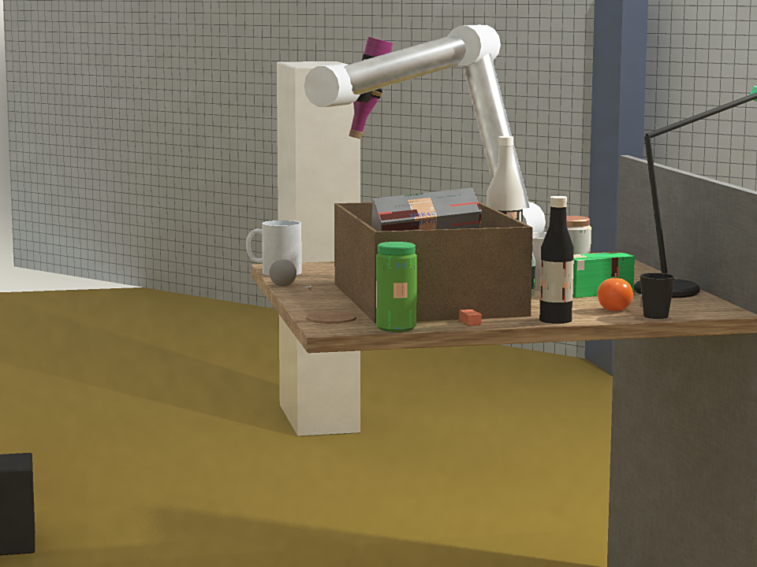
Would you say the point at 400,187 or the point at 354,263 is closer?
the point at 354,263

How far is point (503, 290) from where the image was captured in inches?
115.16

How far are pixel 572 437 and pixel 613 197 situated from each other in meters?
1.09

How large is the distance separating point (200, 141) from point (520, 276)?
14.285ft

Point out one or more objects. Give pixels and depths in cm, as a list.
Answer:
- jar (396, 287): 278.9 cm
- box (600, 271): 313.7 cm

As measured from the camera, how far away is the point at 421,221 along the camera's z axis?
2.99m

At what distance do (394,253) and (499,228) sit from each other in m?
0.23

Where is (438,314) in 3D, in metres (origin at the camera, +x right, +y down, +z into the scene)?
(0.110, 0.058, 2.906)

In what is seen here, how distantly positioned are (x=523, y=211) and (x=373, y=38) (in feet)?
1.76

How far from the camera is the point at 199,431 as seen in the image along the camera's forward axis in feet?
16.50

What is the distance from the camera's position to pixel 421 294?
289.2 cm

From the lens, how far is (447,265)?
9.492 ft

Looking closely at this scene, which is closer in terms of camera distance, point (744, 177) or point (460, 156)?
point (744, 177)

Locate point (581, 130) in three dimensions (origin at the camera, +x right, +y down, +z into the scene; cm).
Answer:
(76.5, -57.8, 590.4)

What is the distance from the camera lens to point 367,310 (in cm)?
294.2

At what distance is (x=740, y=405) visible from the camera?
10.013 feet

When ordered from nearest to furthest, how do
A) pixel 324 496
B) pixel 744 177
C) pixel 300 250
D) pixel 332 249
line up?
pixel 300 250, pixel 324 496, pixel 332 249, pixel 744 177

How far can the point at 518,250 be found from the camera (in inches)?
114.86
